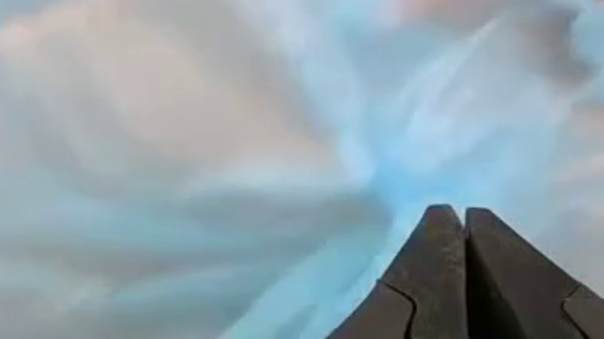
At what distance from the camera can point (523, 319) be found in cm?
6.5

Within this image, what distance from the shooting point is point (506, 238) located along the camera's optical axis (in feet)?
0.285

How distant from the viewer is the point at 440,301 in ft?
0.226

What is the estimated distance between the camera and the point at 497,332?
0.076 metres

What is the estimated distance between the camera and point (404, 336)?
0.203 ft

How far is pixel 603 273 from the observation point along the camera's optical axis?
0.456ft

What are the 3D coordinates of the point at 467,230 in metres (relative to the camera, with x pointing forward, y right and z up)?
(0.092, 0.026, -0.010)

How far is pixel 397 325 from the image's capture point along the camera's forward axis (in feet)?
0.211

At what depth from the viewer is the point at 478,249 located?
0.275 ft

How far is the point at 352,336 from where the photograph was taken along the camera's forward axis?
0.063 meters
